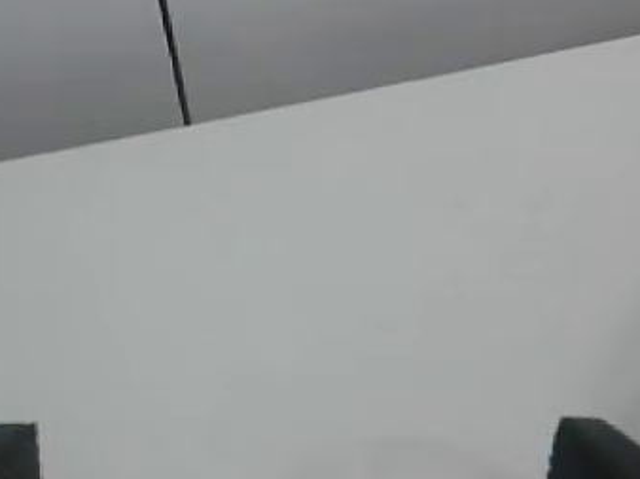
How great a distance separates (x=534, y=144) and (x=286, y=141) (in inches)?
4.28

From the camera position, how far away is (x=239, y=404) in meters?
0.317

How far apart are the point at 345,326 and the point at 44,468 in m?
0.110

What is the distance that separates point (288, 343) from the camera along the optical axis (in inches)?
13.28

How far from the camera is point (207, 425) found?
0.311 meters

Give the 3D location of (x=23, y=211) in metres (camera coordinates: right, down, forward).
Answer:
(-0.125, -0.012, 0.413)

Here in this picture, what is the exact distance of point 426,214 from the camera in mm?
389

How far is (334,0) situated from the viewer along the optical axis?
50.2cm

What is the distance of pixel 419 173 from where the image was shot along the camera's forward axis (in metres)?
0.413

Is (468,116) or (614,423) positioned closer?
(614,423)

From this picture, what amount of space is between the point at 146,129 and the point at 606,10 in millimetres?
264

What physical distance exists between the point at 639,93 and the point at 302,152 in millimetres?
156

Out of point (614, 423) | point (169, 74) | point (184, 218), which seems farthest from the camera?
point (169, 74)

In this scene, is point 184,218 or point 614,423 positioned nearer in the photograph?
point 614,423

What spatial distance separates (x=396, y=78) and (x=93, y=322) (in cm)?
25.4

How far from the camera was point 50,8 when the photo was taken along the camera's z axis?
1.507 feet

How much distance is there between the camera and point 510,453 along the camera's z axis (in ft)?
0.960

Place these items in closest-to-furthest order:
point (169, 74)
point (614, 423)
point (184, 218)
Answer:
point (614, 423) → point (184, 218) → point (169, 74)

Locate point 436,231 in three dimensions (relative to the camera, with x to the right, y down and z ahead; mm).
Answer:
(45, -3, 380)

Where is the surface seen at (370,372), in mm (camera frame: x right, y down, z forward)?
(17, 44, 324)

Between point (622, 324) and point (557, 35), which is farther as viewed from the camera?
point (557, 35)

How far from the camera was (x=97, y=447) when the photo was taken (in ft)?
1.006

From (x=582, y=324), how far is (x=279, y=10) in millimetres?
244
